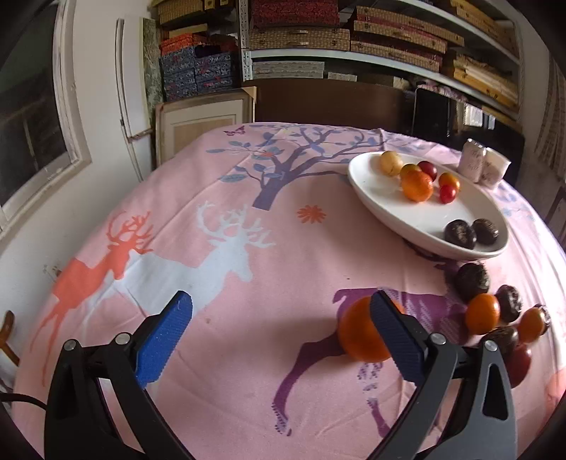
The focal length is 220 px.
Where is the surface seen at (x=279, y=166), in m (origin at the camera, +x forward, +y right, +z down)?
(0.353, 0.000, -0.111)

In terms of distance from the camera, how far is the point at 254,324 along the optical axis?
5.93 inches

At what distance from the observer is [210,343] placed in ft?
0.45

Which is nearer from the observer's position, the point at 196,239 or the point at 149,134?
the point at 196,239

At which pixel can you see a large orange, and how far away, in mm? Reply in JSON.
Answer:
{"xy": [357, 336], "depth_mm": 115}

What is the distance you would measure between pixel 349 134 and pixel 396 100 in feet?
2.51

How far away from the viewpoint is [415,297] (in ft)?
0.52

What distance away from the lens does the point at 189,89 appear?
1.09 metres

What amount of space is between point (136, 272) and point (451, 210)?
1.328ft

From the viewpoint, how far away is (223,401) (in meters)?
0.10

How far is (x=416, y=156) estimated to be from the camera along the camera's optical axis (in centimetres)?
41.9

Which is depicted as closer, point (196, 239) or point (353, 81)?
point (196, 239)

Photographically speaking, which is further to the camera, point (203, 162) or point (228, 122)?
point (228, 122)

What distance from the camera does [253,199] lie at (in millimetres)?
275

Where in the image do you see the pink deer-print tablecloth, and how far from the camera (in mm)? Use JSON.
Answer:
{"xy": [230, 255], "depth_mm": 202}

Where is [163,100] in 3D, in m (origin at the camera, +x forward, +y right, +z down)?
(1.146, -0.809, -0.922)

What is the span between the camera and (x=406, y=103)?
87.9 centimetres

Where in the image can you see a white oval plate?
(396, 209)

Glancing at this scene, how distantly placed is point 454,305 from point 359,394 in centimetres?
12.3

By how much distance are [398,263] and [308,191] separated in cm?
15.1
